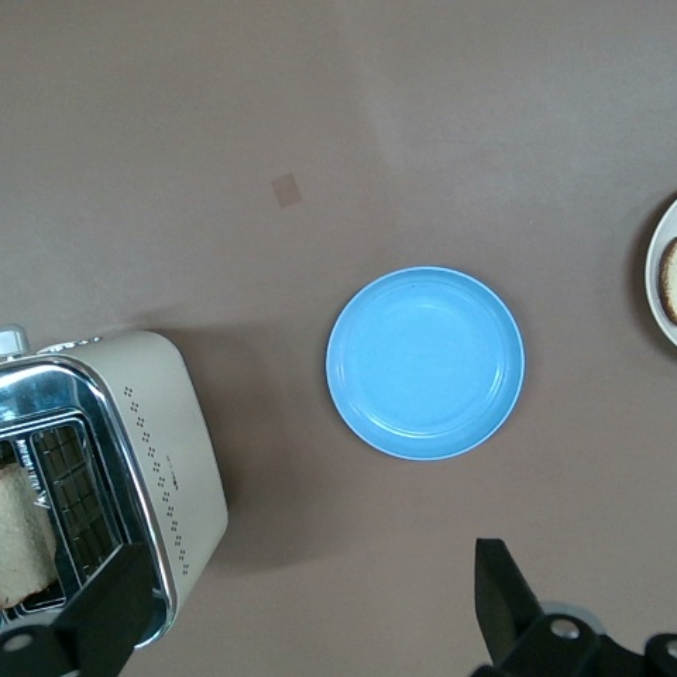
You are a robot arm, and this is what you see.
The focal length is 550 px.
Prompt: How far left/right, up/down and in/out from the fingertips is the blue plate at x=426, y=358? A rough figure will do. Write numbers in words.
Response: right: nine centimetres; up: one centimetre; forward: forty centimetres

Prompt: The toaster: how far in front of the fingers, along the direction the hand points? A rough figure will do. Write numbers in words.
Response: twenty-four centimetres

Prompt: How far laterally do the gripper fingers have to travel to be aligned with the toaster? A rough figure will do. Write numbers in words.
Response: left: eighteen centimetres

